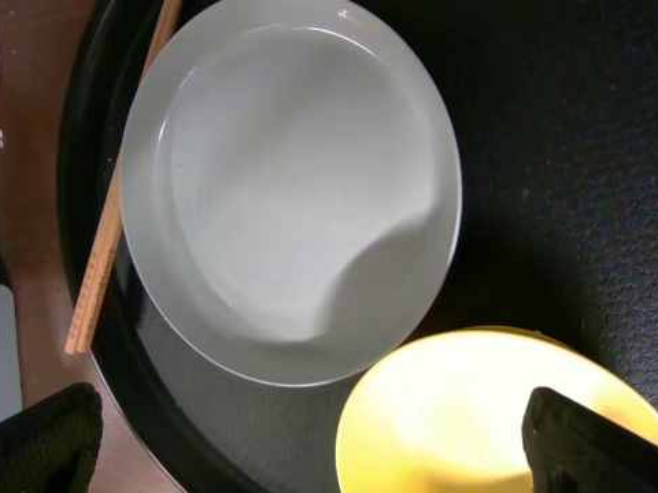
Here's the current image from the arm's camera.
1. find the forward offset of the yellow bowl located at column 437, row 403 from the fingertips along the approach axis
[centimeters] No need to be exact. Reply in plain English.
The forward distance from the fingertips along the gripper's axis to the yellow bowl located at column 437, row 403 is 8 cm.
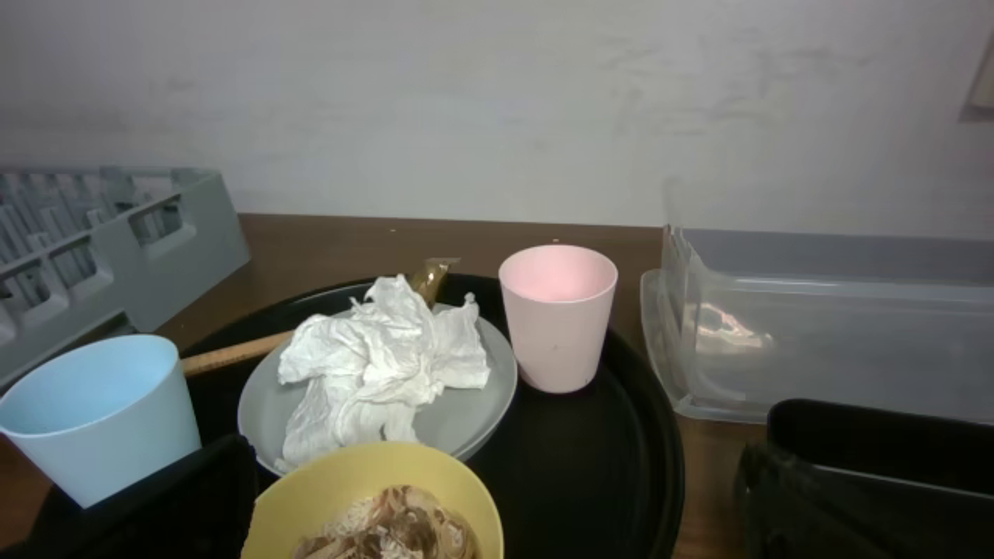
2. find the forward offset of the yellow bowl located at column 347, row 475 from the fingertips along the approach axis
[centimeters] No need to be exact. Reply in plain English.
The forward distance from the fingertips along the gripper's axis to the yellow bowl located at column 347, row 475 is 12 cm.
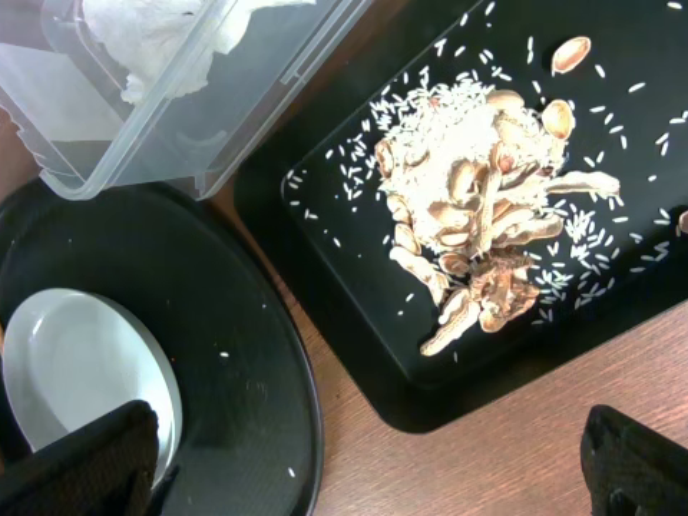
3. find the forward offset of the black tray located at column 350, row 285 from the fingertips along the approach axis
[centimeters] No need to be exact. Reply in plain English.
The forward distance from the fingertips along the gripper's axis to the black tray located at column 350, row 285 is 19 cm.
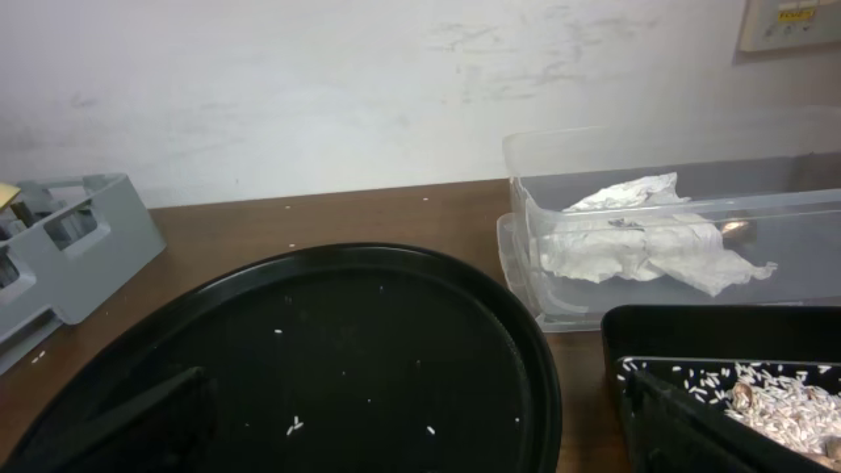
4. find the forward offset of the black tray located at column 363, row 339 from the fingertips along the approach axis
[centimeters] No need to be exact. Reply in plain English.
The forward distance from the fingertips along the gripper's axis to the black tray located at column 363, row 339 is 21 cm.
